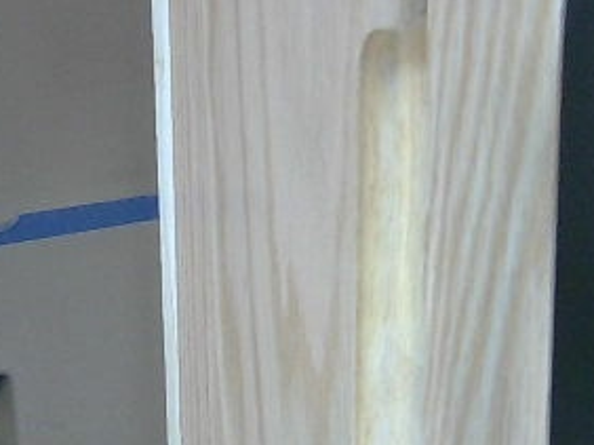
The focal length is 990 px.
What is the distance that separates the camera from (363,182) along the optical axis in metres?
0.229

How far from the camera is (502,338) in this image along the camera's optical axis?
195 mm

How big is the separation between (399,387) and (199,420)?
0.133m

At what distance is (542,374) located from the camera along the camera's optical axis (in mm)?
185

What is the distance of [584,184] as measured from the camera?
0.437 feet

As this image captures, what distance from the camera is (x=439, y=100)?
0.663 ft

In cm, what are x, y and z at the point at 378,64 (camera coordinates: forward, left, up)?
(22.1, -1.8, 3.5)

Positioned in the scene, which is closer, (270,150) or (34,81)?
(270,150)

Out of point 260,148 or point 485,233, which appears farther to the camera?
point 260,148

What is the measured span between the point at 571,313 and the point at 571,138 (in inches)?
0.94

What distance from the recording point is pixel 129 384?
37.2 centimetres

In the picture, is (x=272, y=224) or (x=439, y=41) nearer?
(x=439, y=41)

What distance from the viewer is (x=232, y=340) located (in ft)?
1.022

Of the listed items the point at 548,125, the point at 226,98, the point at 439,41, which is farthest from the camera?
the point at 226,98

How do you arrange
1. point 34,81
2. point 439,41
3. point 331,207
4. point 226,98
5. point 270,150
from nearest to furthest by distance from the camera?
1. point 439,41
2. point 331,207
3. point 270,150
4. point 226,98
5. point 34,81

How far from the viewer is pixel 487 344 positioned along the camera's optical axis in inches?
7.85

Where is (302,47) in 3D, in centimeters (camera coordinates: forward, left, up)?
(24.7, -0.1, 4.4)

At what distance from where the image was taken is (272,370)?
287 millimetres

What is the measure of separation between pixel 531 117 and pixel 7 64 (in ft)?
0.669

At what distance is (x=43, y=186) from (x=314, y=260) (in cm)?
12.8

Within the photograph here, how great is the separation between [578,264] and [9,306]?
0.251 meters

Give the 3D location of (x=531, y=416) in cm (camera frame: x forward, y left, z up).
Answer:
(19.0, -4.4, -3.6)

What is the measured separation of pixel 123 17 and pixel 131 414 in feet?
0.486
